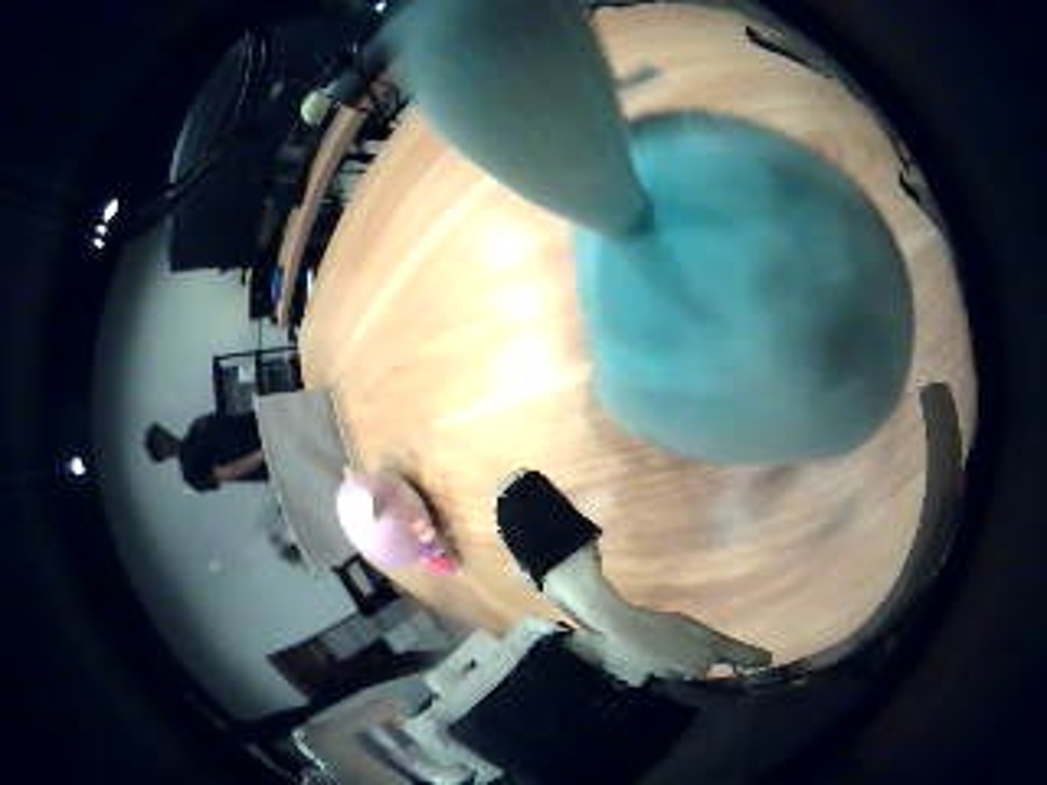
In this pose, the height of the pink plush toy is 8.7 cm.
